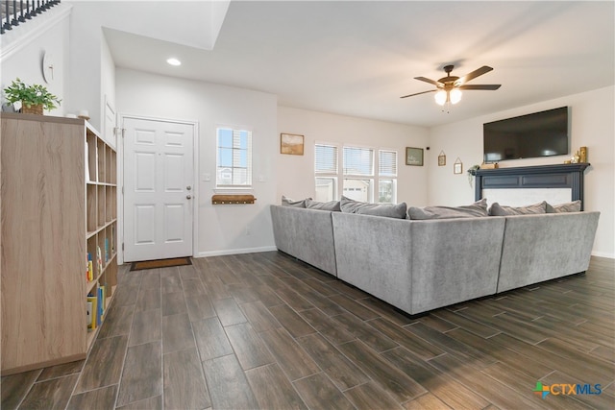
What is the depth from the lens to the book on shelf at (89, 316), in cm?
186.9
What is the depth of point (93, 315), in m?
1.88
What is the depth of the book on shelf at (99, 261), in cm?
214.6
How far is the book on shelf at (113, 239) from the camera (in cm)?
278.3
